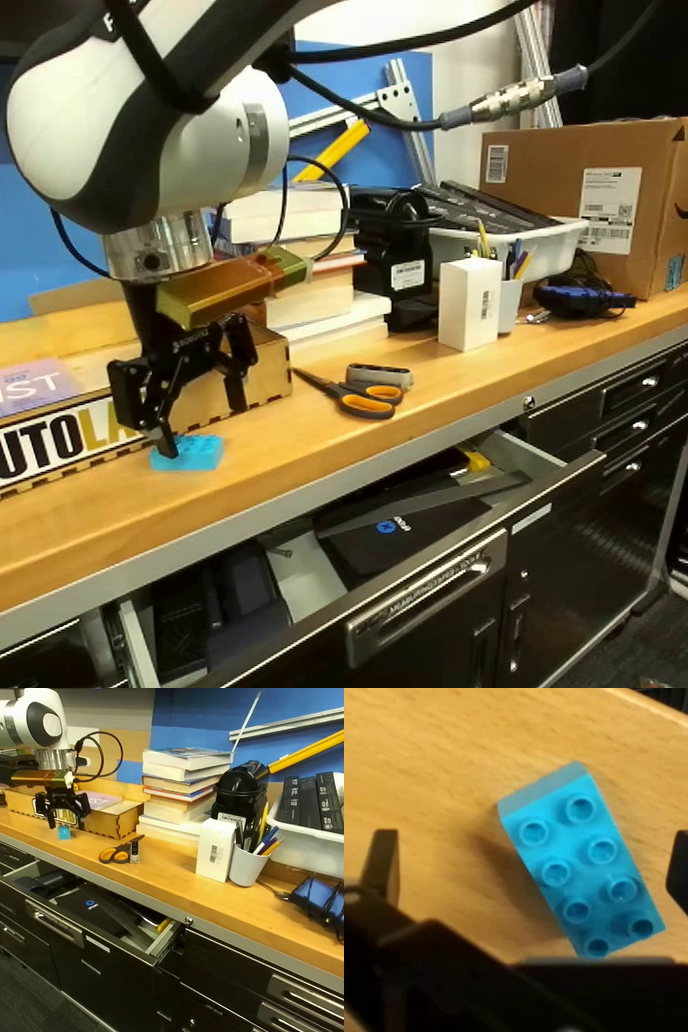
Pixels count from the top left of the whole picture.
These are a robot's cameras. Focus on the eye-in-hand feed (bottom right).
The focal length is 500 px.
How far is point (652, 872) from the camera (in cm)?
18.5
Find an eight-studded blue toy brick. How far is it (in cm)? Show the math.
Pixel: (577, 863)
Endpoints: (537, 780), (621, 948)
Apparent size = sqrt((621 - 537)^2 + (948 - 780)^2) = 188 px
Actual size: about 6.5 cm
Depth = focal length * actual size / apparent size = 500 * 6.5 / 188 = 17.3 cm
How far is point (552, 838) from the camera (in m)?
0.16
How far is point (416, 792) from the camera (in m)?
0.18
